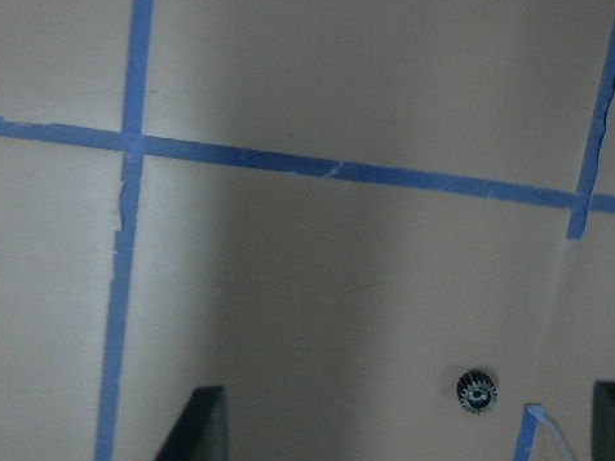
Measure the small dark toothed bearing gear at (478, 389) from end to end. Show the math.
True size ~ 2.3 cm
Opposite edges: (458, 400), (494, 382)
Apparent size = sqrt((494 - 458)**2 + (400 - 382)**2) = 40 px
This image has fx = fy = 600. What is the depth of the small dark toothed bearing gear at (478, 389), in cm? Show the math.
Distance from the camera = focal length * true size / apparent size = 600 * 2.3 / 40 = 34.5 cm
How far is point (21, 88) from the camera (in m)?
0.297
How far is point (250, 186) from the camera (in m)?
0.316
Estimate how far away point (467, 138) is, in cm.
32.0
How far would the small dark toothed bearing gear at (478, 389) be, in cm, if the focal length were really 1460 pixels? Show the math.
Distance from the camera = focal length * true size / apparent size = 1460 * 2.3 / 40 = 83.9 cm
